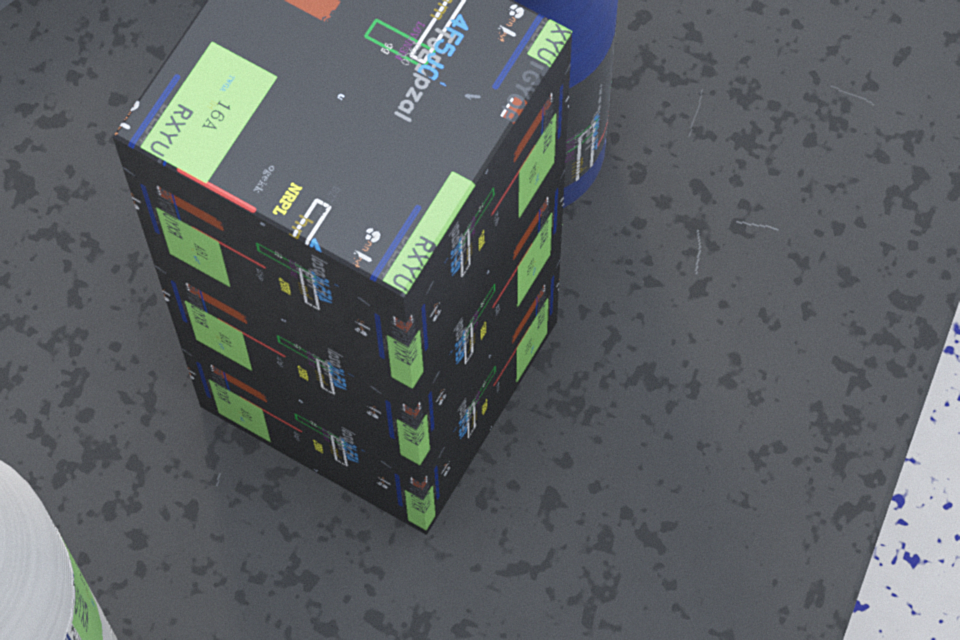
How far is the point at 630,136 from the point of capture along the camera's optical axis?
0.799 m

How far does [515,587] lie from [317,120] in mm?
198

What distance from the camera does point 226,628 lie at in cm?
75.2

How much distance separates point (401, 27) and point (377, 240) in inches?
1.94

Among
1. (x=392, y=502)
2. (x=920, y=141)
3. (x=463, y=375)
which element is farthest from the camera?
(x=920, y=141)

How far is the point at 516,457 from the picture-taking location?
0.767 metres

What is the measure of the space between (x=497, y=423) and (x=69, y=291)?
125mm

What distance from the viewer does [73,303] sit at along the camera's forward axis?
0.783 meters

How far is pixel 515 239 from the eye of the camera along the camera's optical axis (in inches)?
26.17

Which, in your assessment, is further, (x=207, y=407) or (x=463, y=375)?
(x=207, y=407)

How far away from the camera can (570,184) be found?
0.778 m

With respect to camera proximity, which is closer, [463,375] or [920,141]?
[463,375]

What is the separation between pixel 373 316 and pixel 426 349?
1.11 inches

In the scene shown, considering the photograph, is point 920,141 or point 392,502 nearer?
point 392,502

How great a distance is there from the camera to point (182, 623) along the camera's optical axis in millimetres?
752

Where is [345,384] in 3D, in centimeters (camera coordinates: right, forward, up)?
(-3.2, 67.0, -1.5)

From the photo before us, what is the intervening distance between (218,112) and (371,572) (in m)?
0.194

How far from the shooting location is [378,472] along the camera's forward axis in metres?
0.727

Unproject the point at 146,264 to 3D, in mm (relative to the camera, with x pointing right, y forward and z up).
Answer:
(-93, 787, 15)

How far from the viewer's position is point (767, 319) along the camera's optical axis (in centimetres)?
78.0

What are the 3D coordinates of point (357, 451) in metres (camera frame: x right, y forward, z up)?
(-0.031, 0.720, -0.033)

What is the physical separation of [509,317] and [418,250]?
4.84 inches

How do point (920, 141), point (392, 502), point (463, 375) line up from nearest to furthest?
point (463, 375), point (392, 502), point (920, 141)
